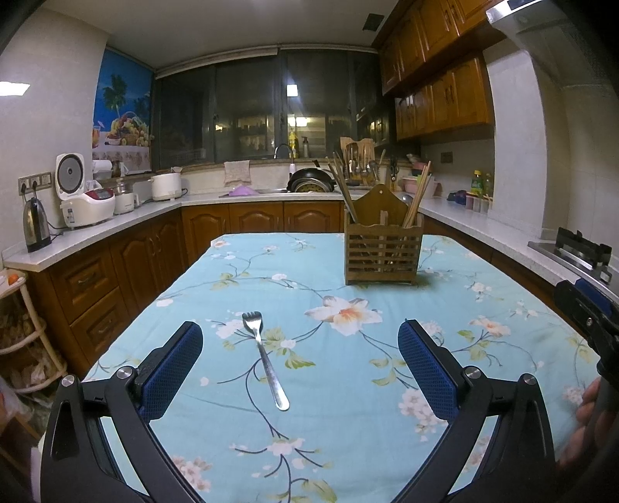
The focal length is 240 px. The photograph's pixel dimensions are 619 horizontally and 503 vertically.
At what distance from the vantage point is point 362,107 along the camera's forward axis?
1857 millimetres

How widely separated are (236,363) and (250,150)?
209.5 cm

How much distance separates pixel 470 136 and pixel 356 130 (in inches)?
42.08

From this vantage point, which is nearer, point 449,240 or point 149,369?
point 149,369

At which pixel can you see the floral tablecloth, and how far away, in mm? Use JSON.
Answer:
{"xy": [348, 445], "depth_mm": 154}

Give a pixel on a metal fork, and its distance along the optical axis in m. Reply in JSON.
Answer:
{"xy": [265, 360], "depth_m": 0.263}

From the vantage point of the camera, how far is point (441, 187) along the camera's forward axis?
1.650 metres

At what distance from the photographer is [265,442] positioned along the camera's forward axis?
159 mm

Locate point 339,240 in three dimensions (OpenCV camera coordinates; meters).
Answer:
(0.123, -0.040, 0.696)

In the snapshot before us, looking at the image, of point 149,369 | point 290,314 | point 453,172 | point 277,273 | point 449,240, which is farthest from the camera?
point 453,172

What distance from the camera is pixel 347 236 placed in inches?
16.39

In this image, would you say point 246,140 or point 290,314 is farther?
point 246,140

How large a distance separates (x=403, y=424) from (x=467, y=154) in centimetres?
174.7

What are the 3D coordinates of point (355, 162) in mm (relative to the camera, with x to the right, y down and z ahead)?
(441, -699, 1691)

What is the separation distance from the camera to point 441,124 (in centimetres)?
111.9

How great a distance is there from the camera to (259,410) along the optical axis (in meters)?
0.194

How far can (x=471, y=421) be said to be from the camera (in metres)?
0.040

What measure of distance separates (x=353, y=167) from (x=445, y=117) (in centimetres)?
81.1

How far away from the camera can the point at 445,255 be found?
1.871 ft

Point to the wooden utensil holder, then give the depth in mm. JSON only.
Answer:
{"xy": [383, 252], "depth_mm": 418}
